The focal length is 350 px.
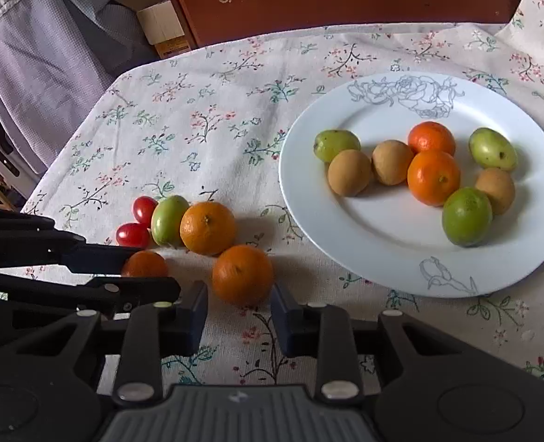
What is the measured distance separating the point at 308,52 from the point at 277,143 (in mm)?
136

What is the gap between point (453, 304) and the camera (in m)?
0.163

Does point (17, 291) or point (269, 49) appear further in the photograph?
point (269, 49)

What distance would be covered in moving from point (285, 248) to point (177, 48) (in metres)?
0.497

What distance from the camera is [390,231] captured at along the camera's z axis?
0.194m

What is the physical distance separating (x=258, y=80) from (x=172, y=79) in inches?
5.03

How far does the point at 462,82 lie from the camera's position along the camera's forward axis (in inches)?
9.74

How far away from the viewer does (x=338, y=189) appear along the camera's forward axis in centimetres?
21.0

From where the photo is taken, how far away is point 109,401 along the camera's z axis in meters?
0.051

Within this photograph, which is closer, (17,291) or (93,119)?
(17,291)

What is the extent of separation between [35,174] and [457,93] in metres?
0.930

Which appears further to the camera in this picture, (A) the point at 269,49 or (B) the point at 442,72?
(A) the point at 269,49

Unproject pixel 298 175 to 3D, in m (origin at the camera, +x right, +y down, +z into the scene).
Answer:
(0.018, -0.030, 0.226)

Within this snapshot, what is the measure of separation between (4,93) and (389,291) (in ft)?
2.356

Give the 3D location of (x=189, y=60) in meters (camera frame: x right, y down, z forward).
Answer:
(-0.103, -0.206, 0.403)

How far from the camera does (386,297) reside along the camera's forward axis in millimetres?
176

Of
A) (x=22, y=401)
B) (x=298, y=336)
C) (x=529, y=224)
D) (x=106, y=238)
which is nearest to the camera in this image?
(x=22, y=401)

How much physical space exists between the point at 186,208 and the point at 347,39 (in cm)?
25.5

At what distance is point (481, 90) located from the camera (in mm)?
237

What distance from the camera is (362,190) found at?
8.50 inches

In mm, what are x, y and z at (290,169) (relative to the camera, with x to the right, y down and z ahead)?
(12, -34, 228)

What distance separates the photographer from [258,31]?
37.6 cm

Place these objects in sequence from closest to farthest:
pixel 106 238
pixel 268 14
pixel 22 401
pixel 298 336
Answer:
pixel 22 401
pixel 298 336
pixel 106 238
pixel 268 14
